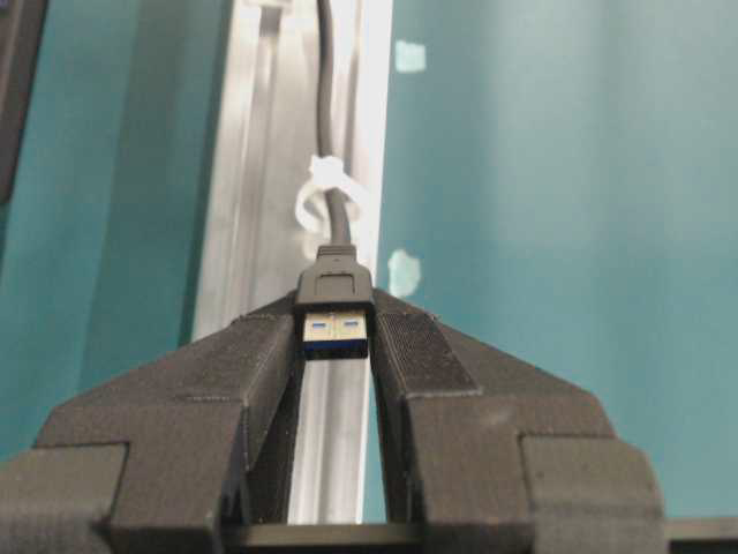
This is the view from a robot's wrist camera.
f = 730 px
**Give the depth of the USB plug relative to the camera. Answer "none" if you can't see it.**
0.145 m

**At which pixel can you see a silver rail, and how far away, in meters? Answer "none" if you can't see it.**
248,219, 0.254 m

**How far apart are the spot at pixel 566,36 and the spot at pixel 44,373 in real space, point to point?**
0.246 m

